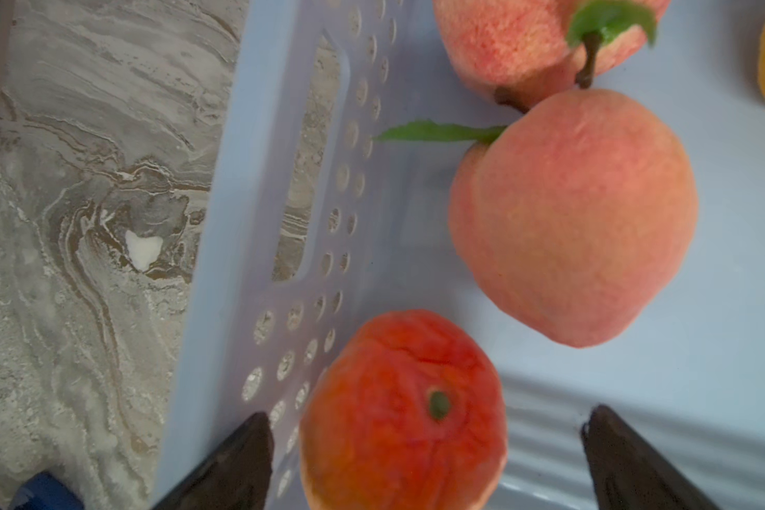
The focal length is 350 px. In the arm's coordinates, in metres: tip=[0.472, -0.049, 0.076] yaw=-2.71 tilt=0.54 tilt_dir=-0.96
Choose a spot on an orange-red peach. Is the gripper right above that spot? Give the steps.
Orange-red peach: pixel (405, 419)
Where the gripper would land: (431, 422)
Gap right in the image ≈ -0.005 m
Gap up in the image ≈ 0.003 m
Image right, in the arm's axes = (cos(yaw), sin(yaw)) = (cos(-2.71), sin(-2.71)) = (-0.908, -0.418)
Image up, in the arm's axes = (-sin(yaw), cos(yaw)) = (0.418, -0.908)
Move = gap right × image right + gap up × image up = -0.005 × (-0.908, -0.418) + 0.003 × (0.418, -0.908) = (0.006, -0.001) m
Goal = tip + move = (0.472, -0.049) + (0.006, -0.001) = (0.478, -0.050) m
Length of the move = √(0.006² + (-0.001)²) = 0.006 m
Lined up (within 0.02 m)? 0.006 < 0.02, so yes
